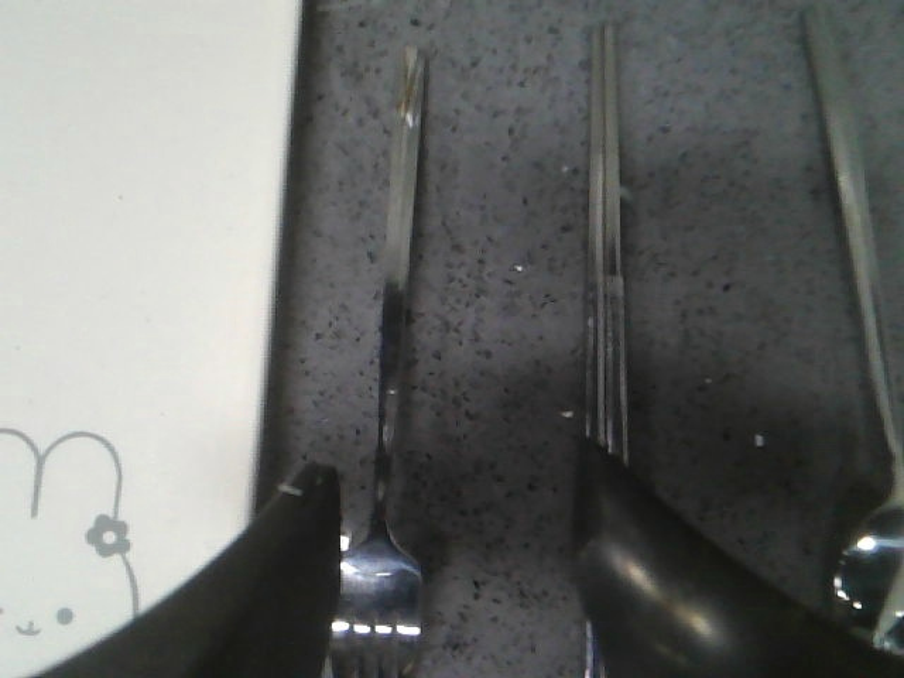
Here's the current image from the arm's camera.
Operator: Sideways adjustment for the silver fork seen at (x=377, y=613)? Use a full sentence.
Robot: The lateral offset of the silver fork seen at (x=377, y=613) from the gripper fingertips is 2.2 cm left.
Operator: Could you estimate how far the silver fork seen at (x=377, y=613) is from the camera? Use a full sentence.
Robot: From where the picture was taken, the silver fork seen at (x=377, y=613) is about 18.5 cm away.
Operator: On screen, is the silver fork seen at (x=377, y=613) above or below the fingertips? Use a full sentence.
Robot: In the image, the silver fork seen at (x=377, y=613) is below the fingertips.
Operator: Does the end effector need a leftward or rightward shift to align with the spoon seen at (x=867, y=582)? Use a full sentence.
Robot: To bring the tool in line with the spoon seen at (x=867, y=582), nudge it right.
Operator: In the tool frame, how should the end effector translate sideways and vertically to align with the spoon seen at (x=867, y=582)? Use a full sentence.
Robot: To line the gripper up with the spoon seen at (x=867, y=582) in its own frame, it should move 11.0 cm right and 6.1 cm down.
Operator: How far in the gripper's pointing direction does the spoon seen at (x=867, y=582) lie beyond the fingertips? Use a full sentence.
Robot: The axial distance from the jaws to the spoon seen at (x=867, y=582) is 5.5 cm.
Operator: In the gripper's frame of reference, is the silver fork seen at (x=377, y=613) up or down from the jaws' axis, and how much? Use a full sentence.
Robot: The gripper-frame vertical offset from the gripper line to the silver fork seen at (x=377, y=613) comes out to 6.6 cm down.
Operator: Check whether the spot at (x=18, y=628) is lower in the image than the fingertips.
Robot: Yes.
